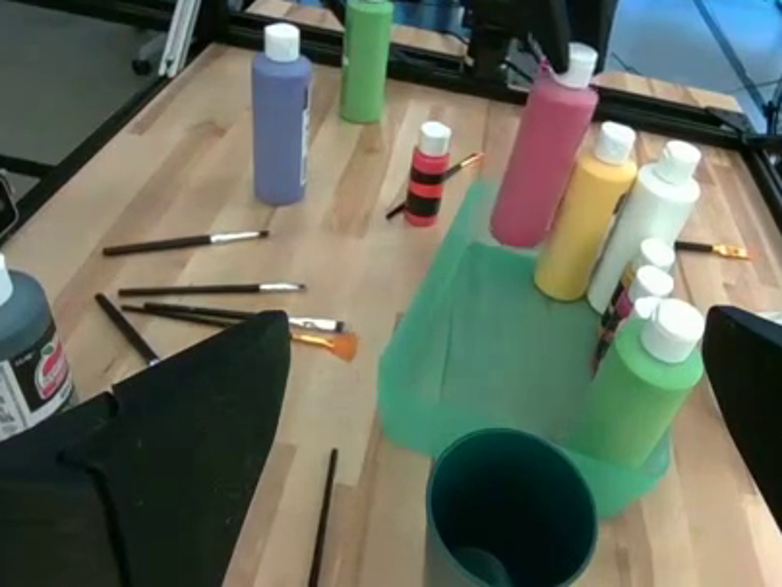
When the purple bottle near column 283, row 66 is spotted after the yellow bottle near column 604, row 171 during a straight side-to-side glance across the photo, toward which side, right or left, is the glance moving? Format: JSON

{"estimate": "left"}

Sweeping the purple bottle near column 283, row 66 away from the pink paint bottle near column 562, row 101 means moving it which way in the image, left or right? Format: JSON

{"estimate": "left"}

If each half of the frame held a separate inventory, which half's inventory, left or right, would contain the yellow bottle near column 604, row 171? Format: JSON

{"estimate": "right"}

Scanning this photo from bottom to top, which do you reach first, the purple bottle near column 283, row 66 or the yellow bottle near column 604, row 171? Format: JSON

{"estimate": "the yellow bottle"}

